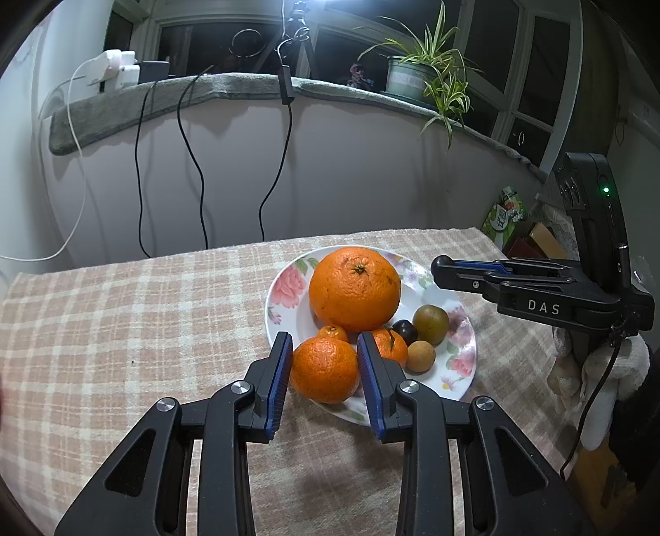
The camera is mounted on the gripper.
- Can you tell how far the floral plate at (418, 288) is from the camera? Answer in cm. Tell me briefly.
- Depth: 24.0 cm.
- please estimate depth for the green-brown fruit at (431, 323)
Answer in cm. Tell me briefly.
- Roughly 19.2 cm from the viewpoint.
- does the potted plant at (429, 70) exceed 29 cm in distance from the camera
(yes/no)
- yes
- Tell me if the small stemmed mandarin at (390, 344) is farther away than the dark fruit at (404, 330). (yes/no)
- no
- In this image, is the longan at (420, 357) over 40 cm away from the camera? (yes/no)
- no
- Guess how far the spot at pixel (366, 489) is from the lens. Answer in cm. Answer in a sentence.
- It's roughly 11.5 cm from the lens.
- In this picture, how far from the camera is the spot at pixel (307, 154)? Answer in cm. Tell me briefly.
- Looks like 41.3 cm.
